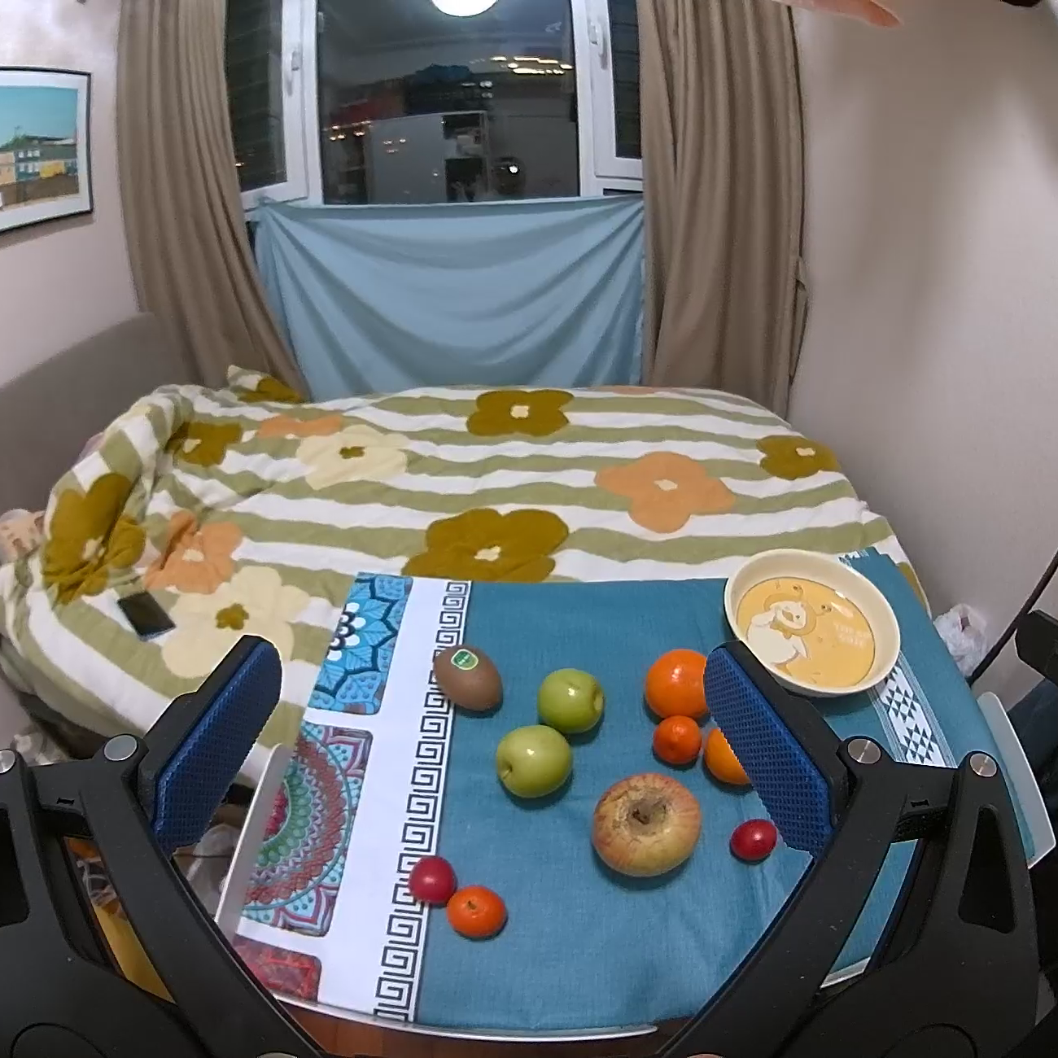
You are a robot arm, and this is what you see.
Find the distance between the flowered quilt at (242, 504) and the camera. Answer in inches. 40 inches
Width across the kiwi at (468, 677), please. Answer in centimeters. 5 centimeters
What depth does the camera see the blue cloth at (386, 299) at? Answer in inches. 62 inches
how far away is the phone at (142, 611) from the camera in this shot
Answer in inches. 29 inches
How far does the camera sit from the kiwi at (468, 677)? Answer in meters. 0.38 meters
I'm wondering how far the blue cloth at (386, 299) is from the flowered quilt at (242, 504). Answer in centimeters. 90 centimeters
